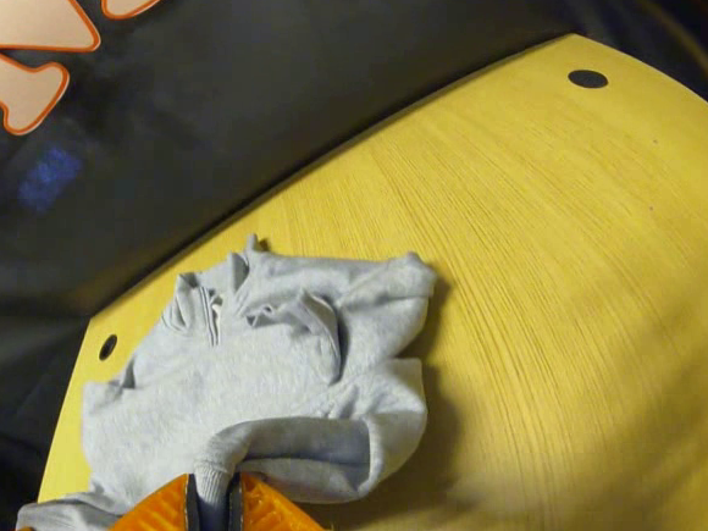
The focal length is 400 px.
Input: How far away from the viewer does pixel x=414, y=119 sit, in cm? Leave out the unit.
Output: 48.8
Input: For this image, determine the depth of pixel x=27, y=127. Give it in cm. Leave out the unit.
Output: 32.7
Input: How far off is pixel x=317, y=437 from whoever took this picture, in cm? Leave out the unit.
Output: 15.6
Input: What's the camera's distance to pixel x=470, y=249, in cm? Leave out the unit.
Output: 32.5
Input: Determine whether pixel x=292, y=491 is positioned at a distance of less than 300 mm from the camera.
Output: yes
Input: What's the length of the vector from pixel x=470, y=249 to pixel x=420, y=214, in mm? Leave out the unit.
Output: 76
